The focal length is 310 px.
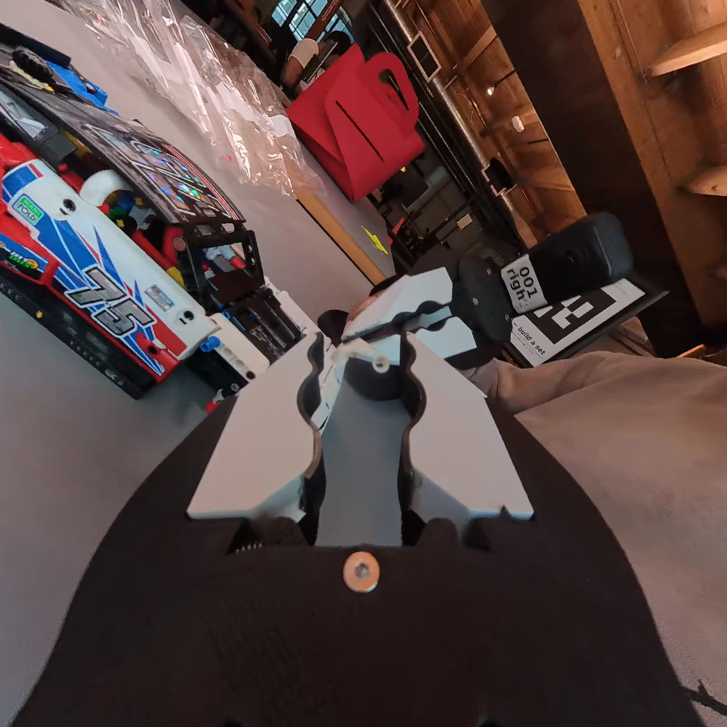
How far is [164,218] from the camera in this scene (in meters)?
0.14

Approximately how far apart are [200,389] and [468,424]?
161 millimetres

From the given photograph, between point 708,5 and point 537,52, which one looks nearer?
point 708,5

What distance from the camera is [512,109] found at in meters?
4.96

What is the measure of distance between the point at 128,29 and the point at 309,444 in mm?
533

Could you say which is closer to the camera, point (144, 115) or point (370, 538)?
point (370, 538)

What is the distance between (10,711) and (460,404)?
146 millimetres

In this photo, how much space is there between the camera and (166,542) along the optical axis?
58mm

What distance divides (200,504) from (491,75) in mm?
7022

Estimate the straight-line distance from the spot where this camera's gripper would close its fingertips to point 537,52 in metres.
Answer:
4.68

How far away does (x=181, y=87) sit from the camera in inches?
14.28

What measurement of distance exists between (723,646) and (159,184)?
35.4 cm

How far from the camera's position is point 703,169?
3.23m

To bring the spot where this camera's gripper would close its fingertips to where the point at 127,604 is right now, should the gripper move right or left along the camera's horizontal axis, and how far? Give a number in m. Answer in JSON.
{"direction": "left", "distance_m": 0.038}

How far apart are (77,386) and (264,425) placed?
11.3 centimetres

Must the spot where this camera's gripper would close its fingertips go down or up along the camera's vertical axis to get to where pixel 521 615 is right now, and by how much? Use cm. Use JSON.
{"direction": "down", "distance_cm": 5.2}

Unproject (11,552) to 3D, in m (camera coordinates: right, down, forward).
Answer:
(-0.110, 0.059, 0.095)

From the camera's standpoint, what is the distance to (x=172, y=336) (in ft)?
0.48

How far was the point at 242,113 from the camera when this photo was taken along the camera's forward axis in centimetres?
44.4

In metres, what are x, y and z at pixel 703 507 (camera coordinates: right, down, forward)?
(0.215, 0.091, 0.193)

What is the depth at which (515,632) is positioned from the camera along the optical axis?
44mm

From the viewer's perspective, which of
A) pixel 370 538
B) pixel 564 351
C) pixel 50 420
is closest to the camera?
pixel 50 420

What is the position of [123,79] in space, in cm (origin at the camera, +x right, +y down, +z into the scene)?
(-26.4, -31.3, 33.6)

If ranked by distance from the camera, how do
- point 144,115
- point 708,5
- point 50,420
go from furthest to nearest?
point 708,5, point 144,115, point 50,420

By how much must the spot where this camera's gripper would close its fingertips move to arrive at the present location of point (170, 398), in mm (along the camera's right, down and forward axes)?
(-105, 34, 13)

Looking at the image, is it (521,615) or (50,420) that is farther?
(50,420)

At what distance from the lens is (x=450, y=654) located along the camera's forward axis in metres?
0.04
